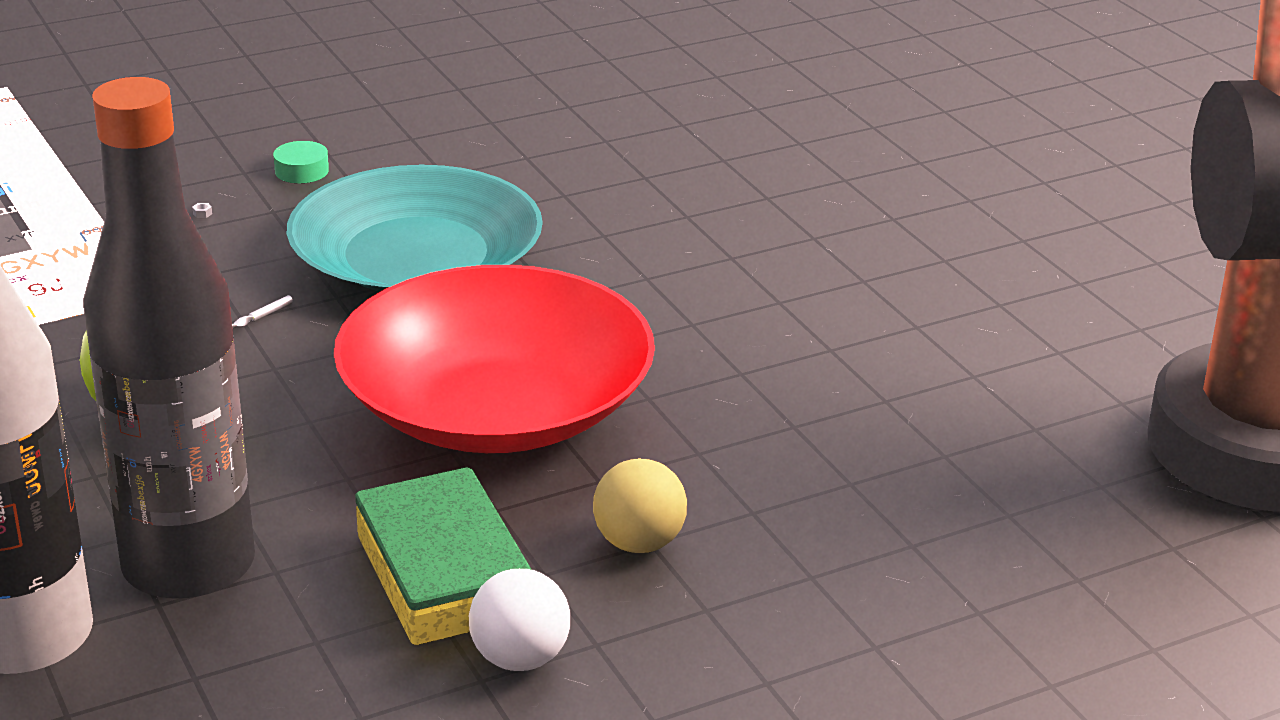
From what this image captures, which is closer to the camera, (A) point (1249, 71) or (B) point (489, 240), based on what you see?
(B) point (489, 240)

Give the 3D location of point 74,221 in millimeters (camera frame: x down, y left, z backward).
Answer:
(-80, 326, -1233)

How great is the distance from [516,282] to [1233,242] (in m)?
0.370

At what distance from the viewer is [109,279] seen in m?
0.871

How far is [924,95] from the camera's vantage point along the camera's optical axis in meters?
1.394

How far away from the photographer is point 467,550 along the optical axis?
0.937 m

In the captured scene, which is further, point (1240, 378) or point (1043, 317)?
point (1043, 317)

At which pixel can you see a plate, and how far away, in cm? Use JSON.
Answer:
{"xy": [412, 223], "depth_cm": 123.0}

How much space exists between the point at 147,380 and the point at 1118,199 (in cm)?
63.5

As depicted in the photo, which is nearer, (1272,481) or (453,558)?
(453,558)

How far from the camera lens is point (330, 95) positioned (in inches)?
54.34

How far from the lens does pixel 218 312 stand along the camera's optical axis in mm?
889

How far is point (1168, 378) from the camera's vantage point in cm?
104.6

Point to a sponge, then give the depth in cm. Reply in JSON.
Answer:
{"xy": [434, 548], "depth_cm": 93.8}

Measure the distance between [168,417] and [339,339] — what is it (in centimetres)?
17.6

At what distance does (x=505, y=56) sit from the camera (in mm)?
1435

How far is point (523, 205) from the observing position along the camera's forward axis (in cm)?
121.8

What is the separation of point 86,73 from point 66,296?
289 millimetres

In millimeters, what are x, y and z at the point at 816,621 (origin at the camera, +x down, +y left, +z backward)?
(115, -77, -940)
